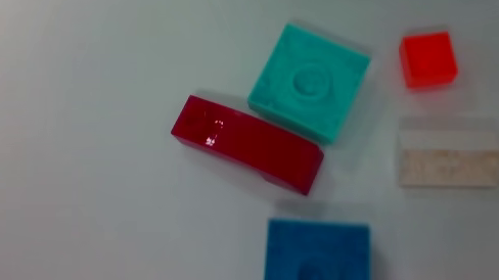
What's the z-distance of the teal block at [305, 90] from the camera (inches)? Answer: 8.1
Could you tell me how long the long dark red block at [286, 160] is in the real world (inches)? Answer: 1.9
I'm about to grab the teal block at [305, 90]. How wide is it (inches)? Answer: 1.2
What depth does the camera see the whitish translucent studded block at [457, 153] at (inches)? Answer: 8.1
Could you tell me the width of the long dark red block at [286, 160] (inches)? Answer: 0.6
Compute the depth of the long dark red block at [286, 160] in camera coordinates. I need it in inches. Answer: 7.8
